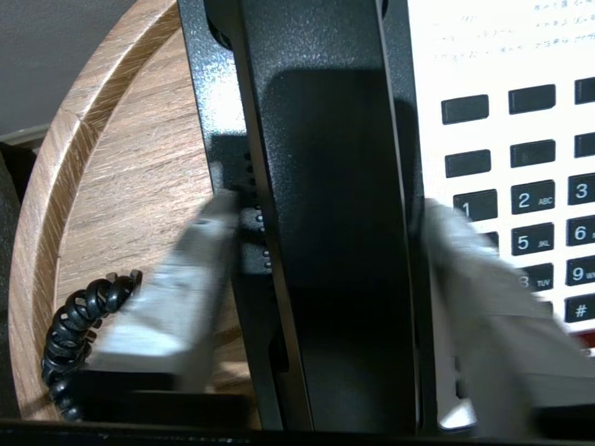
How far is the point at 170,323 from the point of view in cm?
6.9

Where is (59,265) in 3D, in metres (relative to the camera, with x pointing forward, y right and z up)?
(0.176, -0.107, -0.019)

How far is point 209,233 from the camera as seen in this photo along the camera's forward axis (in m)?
0.10

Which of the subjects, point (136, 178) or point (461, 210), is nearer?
point (461, 210)

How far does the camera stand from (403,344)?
0.09 meters

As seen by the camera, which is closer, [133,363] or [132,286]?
[133,363]

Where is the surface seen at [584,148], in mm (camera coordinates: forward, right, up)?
(133, 96, 25)

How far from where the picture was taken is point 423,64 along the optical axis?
126 millimetres

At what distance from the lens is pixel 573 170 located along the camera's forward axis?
5.30 inches

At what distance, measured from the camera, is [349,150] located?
0.278 feet

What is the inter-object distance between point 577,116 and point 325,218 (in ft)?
0.34

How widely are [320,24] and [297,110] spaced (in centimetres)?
1.7

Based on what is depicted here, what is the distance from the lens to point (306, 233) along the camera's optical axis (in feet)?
0.29

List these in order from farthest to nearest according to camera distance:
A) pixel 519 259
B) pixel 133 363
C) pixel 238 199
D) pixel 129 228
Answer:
1. pixel 129 228
2. pixel 519 259
3. pixel 238 199
4. pixel 133 363

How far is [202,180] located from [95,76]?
62 millimetres

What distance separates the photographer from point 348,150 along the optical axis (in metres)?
0.09

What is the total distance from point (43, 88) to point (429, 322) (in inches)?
22.76

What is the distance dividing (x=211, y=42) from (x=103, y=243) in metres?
0.12

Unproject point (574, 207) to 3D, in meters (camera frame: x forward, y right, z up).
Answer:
(0.137, 0.096, 0.005)

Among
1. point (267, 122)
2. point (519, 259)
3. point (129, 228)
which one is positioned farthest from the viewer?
point (129, 228)

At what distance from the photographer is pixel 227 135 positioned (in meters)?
0.11

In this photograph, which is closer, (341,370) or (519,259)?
(341,370)

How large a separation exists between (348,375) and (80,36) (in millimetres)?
457
